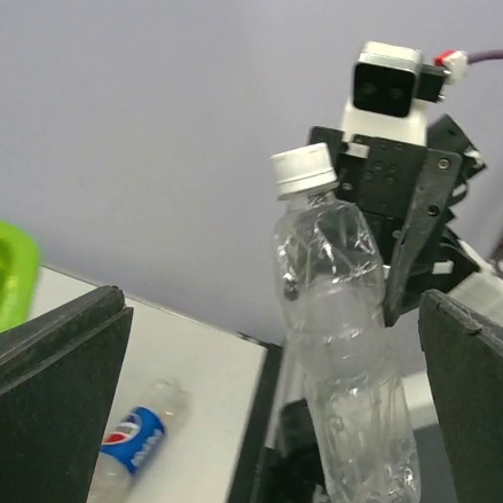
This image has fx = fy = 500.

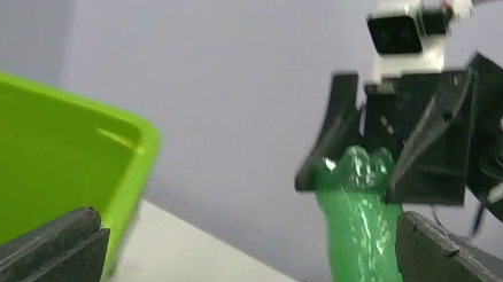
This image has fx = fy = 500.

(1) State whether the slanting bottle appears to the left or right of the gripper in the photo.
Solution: right
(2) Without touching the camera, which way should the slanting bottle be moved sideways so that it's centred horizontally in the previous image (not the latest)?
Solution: left
